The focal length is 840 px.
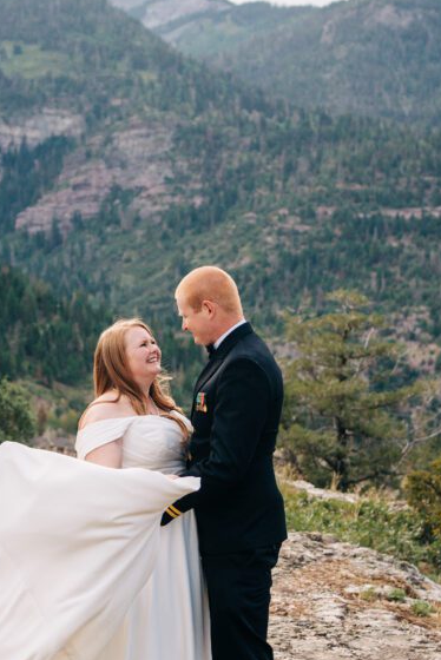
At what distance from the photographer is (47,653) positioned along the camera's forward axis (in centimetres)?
389

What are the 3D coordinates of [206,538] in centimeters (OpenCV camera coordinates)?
(-7, 106, 429)

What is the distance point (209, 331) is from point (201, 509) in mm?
921

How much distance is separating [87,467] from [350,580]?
573 centimetres

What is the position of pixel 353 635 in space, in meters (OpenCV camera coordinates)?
(1.14, 2.66, 7.36)

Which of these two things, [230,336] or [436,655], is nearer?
[230,336]

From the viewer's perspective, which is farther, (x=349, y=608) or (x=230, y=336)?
(x=349, y=608)

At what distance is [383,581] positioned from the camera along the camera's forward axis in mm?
9108

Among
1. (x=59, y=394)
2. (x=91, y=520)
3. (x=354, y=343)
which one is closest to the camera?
(x=91, y=520)

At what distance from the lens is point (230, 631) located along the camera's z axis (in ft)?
13.8

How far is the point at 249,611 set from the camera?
4.21 meters

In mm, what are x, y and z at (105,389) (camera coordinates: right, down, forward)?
(-625, 326, 4551)

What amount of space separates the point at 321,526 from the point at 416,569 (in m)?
1.53

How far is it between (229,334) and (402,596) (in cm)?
524

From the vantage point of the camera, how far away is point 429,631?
754 cm

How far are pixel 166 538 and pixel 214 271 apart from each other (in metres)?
1.40

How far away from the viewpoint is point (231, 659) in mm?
4216

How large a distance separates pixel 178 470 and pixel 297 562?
546cm

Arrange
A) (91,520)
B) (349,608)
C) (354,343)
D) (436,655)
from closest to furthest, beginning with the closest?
(91,520) < (436,655) < (349,608) < (354,343)

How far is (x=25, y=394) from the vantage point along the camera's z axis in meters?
23.5

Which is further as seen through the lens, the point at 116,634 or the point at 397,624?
the point at 397,624

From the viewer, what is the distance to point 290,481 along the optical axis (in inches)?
581

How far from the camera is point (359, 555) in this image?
10009mm
